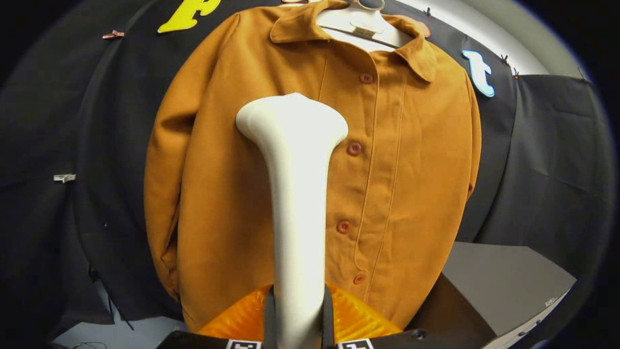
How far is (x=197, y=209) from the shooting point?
20.9 centimetres

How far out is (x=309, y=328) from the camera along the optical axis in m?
0.092

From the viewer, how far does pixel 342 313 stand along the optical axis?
8.9cm

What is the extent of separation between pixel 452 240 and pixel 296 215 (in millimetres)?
248

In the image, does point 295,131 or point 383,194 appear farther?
point 383,194

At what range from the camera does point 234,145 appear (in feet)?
0.710

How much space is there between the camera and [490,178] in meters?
0.734

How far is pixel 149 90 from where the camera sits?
523 mm

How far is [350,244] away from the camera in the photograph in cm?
23.7

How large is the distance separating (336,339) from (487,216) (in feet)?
3.579

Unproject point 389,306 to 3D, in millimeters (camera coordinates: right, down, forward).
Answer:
(116, 209, 243)

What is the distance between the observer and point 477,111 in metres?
0.263

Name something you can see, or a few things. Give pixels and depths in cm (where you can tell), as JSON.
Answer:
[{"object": "white garment steamer", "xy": [296, 210], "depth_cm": 12.0}, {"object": "pale hanger", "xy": [365, 20]}, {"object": "brown button-up jacket", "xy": [417, 162], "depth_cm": 24.2}]

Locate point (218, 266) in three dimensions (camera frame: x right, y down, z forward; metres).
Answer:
(-0.104, 0.119, 0.217)

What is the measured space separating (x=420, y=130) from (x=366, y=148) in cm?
8.1

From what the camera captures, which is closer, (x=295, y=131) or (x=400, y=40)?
(x=295, y=131)

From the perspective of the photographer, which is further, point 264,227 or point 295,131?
point 264,227

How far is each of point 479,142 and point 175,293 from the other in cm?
55.1
